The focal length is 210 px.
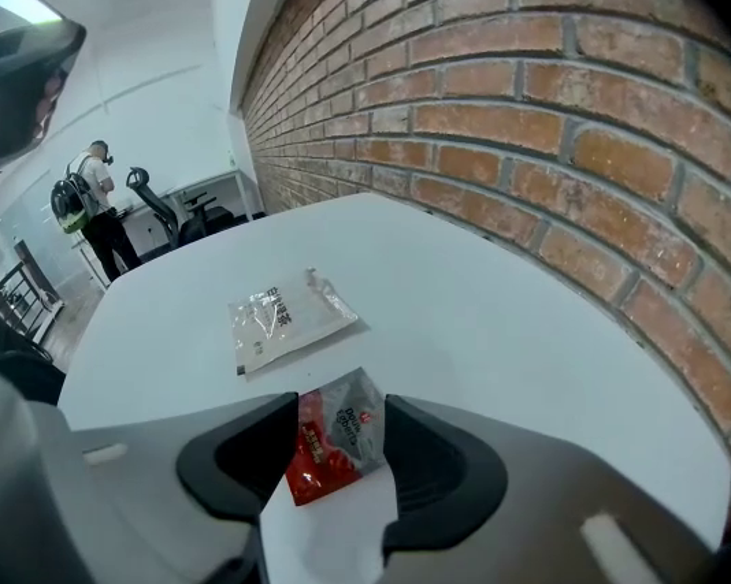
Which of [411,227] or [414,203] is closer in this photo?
[411,227]

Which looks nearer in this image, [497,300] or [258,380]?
[258,380]

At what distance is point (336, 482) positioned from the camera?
8.1 centimetres

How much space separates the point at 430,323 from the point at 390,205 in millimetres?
294

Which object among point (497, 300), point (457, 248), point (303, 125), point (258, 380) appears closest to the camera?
point (258, 380)

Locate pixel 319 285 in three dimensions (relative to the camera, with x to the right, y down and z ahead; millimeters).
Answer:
(-42, -7, 186)

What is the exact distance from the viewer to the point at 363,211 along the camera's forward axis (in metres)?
0.364

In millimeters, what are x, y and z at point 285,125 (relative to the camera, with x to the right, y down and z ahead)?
(-349, -778, 761)

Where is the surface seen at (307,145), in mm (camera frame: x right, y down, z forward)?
(-205, -549, 660)

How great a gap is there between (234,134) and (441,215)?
9.145ft

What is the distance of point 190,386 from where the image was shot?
0.372 feet

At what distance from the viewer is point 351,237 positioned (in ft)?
0.922

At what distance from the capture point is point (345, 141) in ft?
1.536

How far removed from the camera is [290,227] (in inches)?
12.37

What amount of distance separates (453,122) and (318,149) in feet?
1.698

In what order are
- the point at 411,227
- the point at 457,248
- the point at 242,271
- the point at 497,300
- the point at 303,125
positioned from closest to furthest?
the point at 497,300 → the point at 242,271 → the point at 457,248 → the point at 411,227 → the point at 303,125

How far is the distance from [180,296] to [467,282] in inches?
12.86

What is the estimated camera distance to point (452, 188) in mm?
295

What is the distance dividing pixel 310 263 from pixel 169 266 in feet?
0.823

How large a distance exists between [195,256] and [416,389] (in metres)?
0.353

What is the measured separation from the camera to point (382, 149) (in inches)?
15.01

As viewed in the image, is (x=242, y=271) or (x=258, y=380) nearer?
(x=258, y=380)

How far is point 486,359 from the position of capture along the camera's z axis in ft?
0.448
